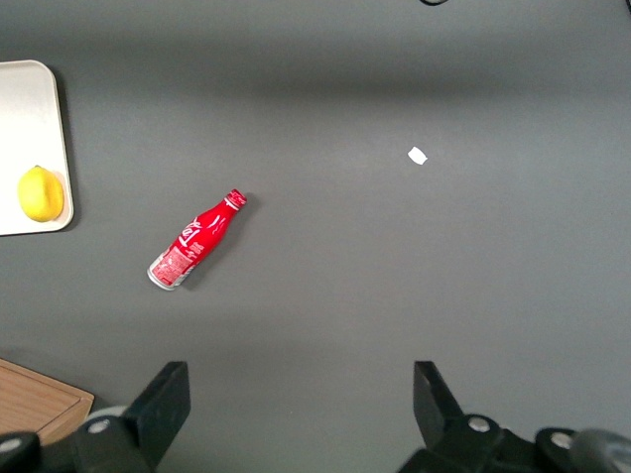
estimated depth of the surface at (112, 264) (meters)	0.598
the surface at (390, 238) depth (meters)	0.588
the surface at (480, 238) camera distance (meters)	0.585
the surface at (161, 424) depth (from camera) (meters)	0.120
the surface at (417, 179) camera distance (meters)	0.577
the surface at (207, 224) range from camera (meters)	0.543
